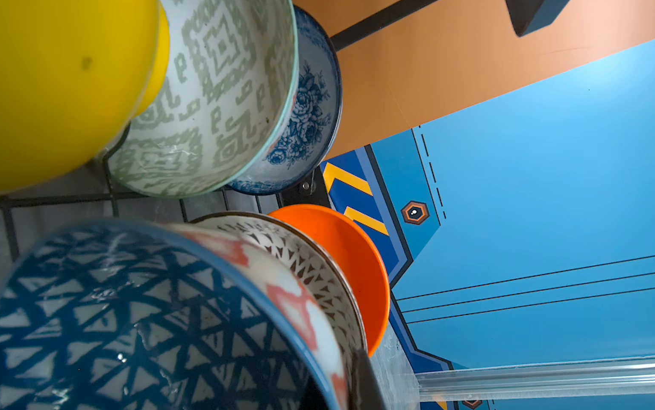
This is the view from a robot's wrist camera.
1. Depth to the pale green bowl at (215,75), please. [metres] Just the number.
0.177
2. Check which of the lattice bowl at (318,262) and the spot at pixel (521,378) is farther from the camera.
spot at pixel (521,378)
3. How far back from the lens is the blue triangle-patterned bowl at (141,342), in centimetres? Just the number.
12.1
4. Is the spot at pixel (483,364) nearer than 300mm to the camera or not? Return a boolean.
False
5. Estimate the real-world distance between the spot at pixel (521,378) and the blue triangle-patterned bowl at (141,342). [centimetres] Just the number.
77.3
